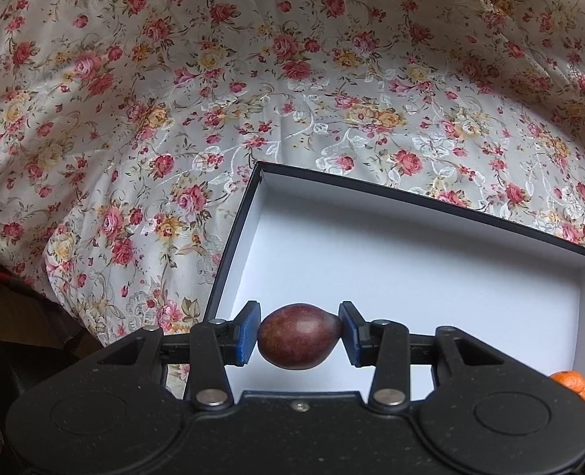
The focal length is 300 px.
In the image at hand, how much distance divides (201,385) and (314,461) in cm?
3.3

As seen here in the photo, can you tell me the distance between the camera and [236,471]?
0.040 m

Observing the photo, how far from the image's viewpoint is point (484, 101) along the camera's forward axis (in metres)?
0.261

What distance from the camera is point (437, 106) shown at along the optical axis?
264mm

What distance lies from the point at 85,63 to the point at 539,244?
0.408 m

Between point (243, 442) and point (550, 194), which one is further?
point (550, 194)

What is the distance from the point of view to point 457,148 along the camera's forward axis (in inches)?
9.63

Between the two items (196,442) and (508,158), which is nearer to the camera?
(196,442)

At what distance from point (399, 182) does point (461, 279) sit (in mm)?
94

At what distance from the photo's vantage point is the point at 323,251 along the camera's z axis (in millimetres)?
218

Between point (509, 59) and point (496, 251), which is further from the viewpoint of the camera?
point (509, 59)

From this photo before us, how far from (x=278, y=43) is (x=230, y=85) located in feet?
0.224

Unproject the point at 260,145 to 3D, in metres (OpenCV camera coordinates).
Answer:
(-0.028, -0.081, 0.258)

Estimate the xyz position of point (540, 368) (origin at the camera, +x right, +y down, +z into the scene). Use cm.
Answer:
(20.6, 11.0, 17.0)

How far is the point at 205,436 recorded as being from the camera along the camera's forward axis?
0.048m

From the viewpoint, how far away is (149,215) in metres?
0.242

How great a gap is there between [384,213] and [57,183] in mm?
309

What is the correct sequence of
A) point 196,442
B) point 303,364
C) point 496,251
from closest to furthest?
1. point 196,442
2. point 303,364
3. point 496,251

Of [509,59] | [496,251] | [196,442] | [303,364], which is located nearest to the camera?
[196,442]

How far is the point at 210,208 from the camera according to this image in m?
0.239

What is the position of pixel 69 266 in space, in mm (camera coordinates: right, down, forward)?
(-228, 30, 245)

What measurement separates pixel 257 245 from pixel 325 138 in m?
0.112

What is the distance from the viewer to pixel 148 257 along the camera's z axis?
228mm
